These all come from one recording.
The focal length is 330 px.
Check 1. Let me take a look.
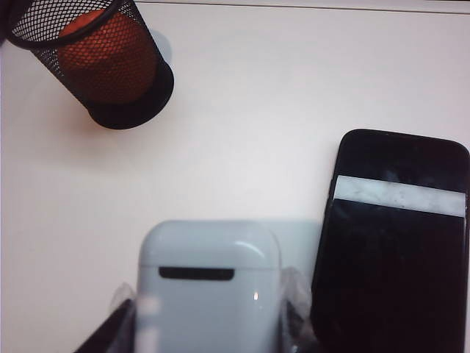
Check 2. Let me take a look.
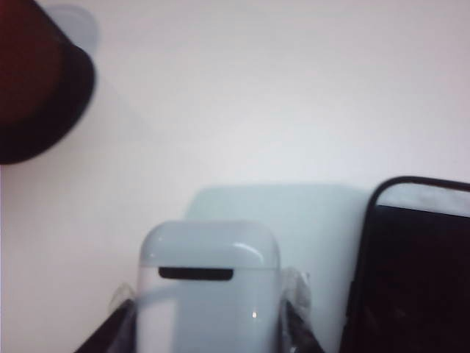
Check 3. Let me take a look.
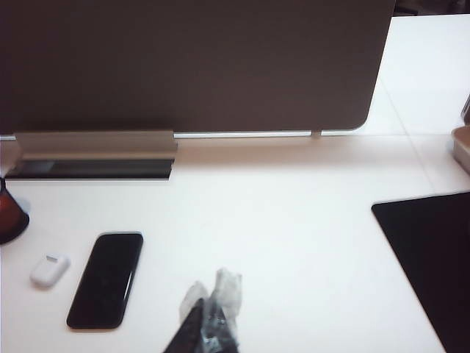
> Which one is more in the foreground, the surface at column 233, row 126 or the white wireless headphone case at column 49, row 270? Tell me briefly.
The white wireless headphone case at column 49, row 270 is nearer.
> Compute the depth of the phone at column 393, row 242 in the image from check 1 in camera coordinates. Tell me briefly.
Approximately 20.8 centimetres.
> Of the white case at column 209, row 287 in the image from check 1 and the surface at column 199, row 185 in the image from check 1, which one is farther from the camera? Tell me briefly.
The surface at column 199, row 185 in the image from check 1 lies farther out.
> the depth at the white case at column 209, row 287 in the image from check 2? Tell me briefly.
About 8.7 centimetres.
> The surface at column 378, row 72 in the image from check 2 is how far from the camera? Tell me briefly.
About 16.2 centimetres from the camera.
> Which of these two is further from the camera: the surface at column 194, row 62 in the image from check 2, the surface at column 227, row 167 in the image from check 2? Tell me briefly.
It's the surface at column 194, row 62 in the image from check 2.
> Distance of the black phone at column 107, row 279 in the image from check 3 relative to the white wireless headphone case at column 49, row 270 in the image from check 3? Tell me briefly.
10.2 centimetres
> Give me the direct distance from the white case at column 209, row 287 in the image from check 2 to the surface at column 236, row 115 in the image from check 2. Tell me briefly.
About 10.2 centimetres apart.
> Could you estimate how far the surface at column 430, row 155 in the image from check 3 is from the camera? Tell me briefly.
Close to 71.6 centimetres.
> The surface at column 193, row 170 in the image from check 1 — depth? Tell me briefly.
Roughly 26.9 centimetres from the viewpoint.
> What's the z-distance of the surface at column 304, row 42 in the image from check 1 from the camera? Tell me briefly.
That's 30.6 centimetres.
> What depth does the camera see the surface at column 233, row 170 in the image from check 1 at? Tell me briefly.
Estimated at 26.2 centimetres.
